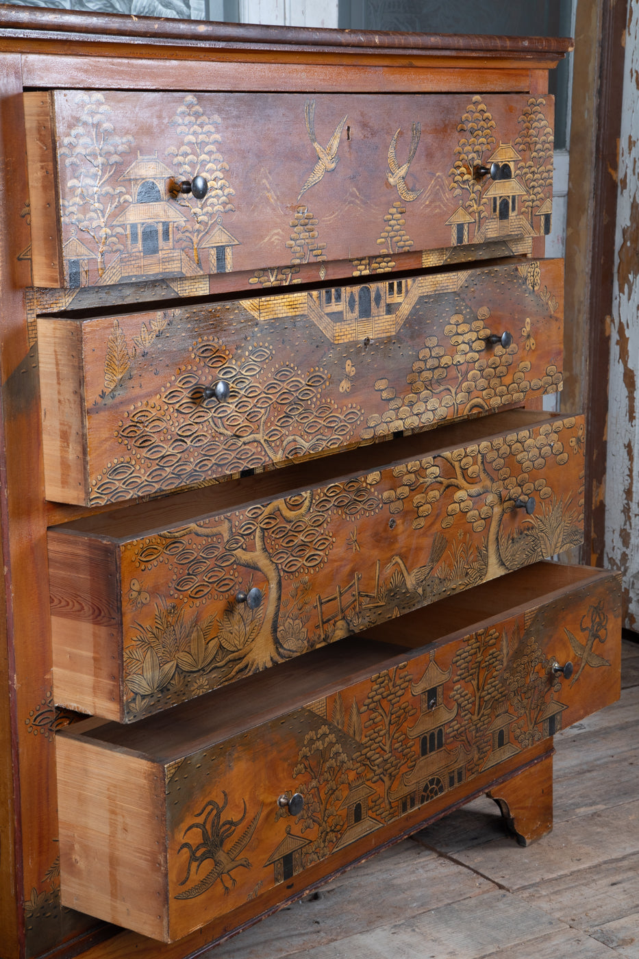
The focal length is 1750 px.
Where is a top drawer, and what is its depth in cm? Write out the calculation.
Pixel: (274, 179)
Edges: (33, 190), (550, 167)
Span in the image = sqrt((550 - 33)^2 + (190 - 167)^2) = 518 px
True span ≈ 74.0 cm
Depth = focal length * true span / span in the image = 1750 * 74.0 / 518 = 250.0 cm
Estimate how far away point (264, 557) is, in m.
2.540
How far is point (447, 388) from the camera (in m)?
2.853
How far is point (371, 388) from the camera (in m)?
2.708
